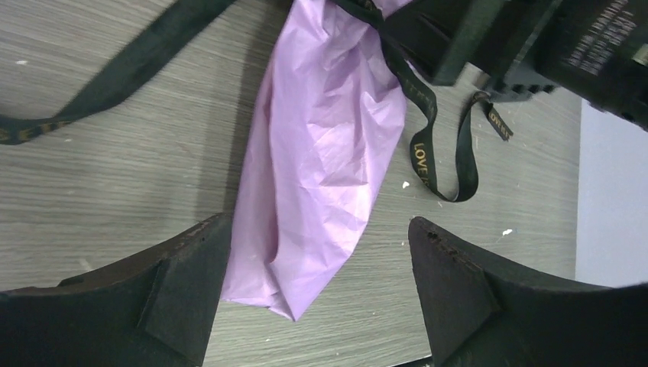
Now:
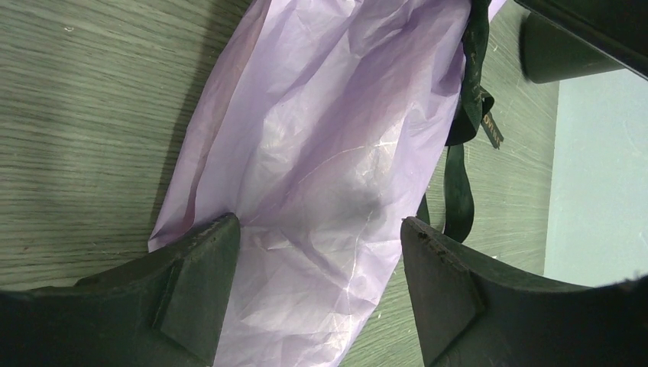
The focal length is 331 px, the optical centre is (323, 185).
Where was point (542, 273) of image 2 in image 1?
[571, 262]
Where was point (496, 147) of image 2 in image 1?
[505, 139]
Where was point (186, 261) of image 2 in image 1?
on the gripper
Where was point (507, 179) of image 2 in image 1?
[520, 167]
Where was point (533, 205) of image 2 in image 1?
[555, 195]
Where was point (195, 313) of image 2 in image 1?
on the gripper
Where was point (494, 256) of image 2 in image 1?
[510, 233]
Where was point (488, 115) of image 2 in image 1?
[494, 113]
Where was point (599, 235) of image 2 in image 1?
[628, 225]
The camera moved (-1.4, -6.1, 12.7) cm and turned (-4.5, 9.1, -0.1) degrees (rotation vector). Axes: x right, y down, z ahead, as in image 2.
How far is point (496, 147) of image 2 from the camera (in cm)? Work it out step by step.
In image 1: (505, 139)
Lens distortion: small
With the camera's turn undone = (505, 139) rotated by (4.5, -9.1, 0.1) degrees = (444, 117)
Parallax in x = 444 − 496 = -52 px
Pixels from centre = 444 − 323 = 121 px
Depth = (focal length × move right − pixels from centre × move ahead) ÷ parallax = (331 × (-1.4) − 121 × 12.7) ÷ (-52) = (-463.4 − 1536.7) ÷ (-52) = -2000.1 ÷ (-52) = 38.5 cm
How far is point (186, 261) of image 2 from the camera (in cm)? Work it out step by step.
In image 1: it moves with the camera, so can't triangulate
Depth ≈ 9.3 cm
